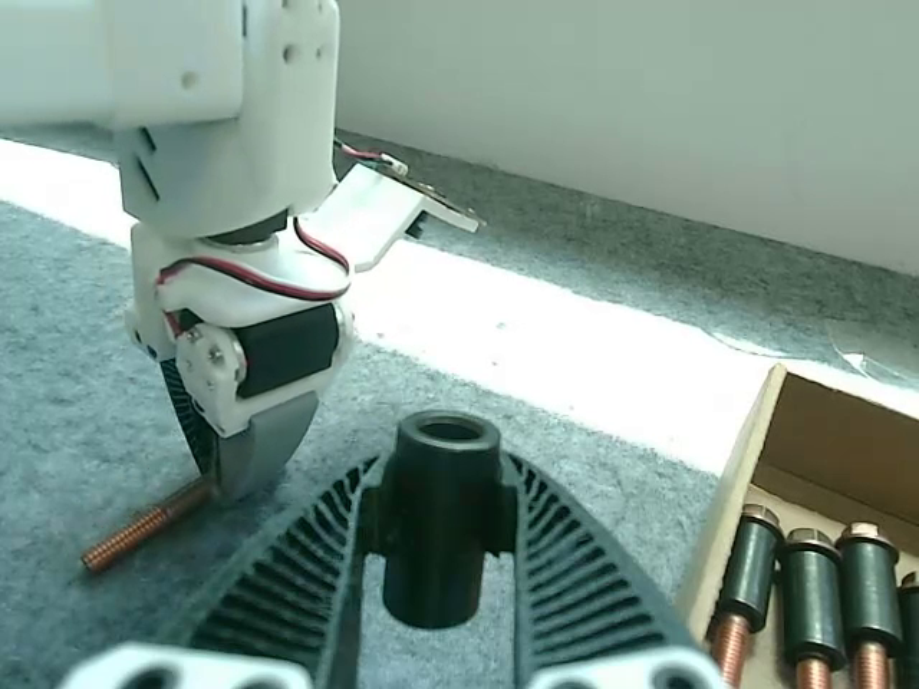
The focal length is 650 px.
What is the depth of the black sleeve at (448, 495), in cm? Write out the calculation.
True span ~ 4.1 cm
Edge pixels: (433, 629), (459, 412)
Span in pixels = sqrt((459 - 433)**2 + (629 - 412)**2) = 219 px
Distance = focal length * true span / span in pixels = 650 * 4.1 / 219 = 12.2 cm
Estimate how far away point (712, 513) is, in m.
0.23
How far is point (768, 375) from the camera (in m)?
0.25
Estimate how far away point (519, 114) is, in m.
0.46
